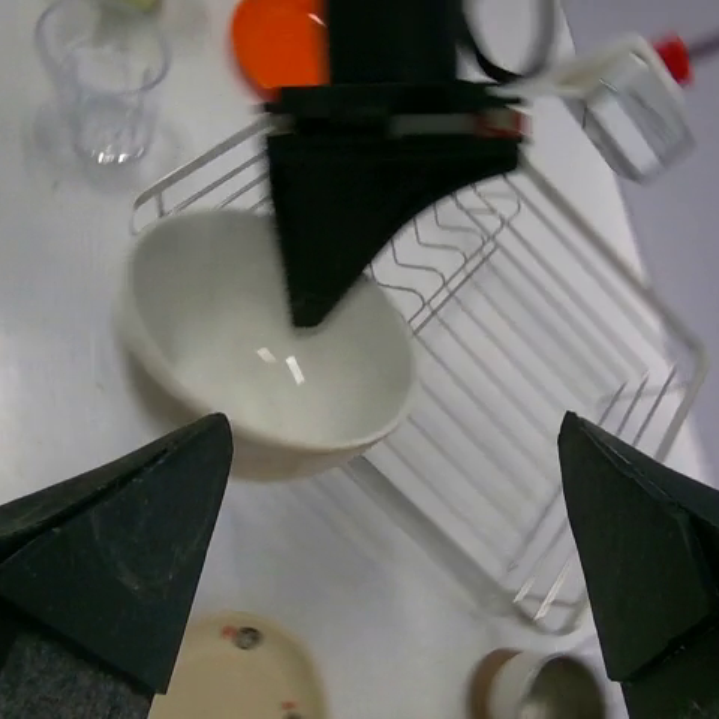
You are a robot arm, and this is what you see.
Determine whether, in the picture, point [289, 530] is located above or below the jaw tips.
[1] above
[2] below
[2]
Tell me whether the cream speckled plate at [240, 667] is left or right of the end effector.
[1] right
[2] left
[2]
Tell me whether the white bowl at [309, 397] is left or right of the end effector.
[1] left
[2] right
[1]
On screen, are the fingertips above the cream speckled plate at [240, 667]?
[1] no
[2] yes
[2]
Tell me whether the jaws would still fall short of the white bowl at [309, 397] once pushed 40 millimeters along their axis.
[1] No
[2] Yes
[2]
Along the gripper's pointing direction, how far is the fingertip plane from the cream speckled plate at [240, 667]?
9 millimeters
